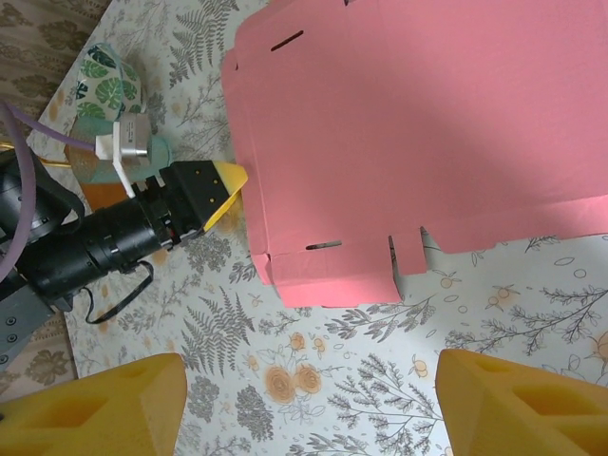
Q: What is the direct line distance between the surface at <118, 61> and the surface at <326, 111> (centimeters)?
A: Best guess: 29.4 cm.
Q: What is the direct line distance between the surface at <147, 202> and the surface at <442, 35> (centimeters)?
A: Best guess: 27.0 cm.
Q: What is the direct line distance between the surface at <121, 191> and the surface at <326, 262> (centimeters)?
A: Best guess: 35.0 cm.
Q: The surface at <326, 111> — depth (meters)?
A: Approximately 0.342 m.
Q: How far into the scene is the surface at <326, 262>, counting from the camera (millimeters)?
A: The surface at <326, 262> sits about 339 mm away.
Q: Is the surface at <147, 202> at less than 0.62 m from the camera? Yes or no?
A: Yes
